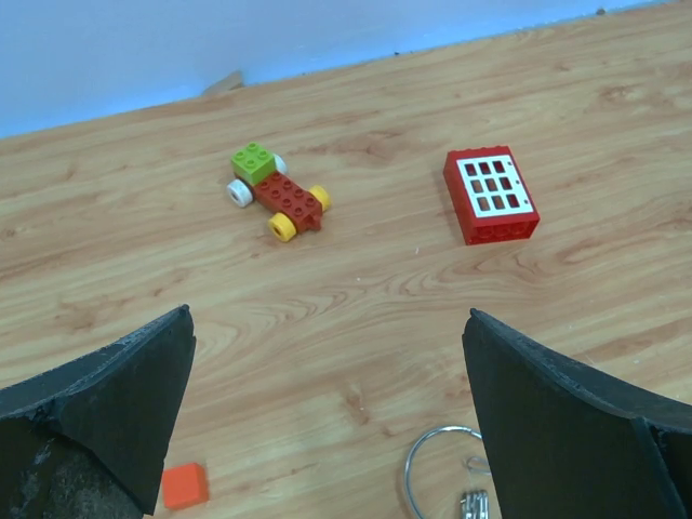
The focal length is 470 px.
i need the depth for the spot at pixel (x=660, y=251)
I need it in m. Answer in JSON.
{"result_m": 0.451}

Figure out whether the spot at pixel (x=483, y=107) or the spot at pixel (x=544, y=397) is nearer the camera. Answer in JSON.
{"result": "spot at pixel (x=544, y=397)"}

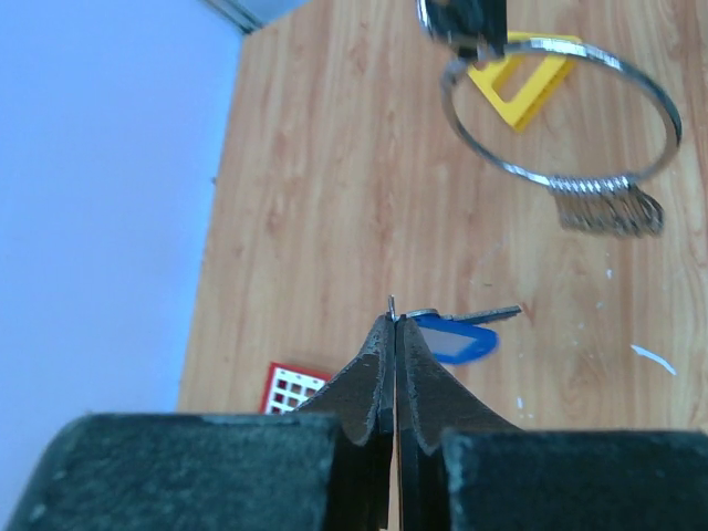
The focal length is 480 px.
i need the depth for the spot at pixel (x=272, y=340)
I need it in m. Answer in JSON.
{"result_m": 0.591}

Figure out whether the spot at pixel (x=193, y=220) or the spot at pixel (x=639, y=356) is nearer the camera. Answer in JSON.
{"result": "spot at pixel (x=639, y=356)"}

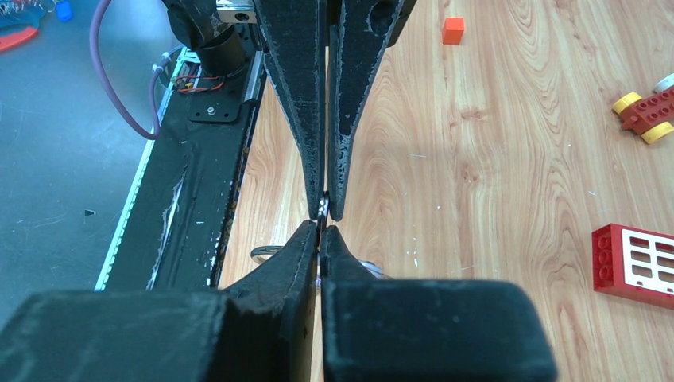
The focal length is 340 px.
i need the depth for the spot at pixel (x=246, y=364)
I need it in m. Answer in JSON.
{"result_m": 0.045}

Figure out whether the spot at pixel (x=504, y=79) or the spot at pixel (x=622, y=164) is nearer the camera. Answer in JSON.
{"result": "spot at pixel (x=622, y=164)"}

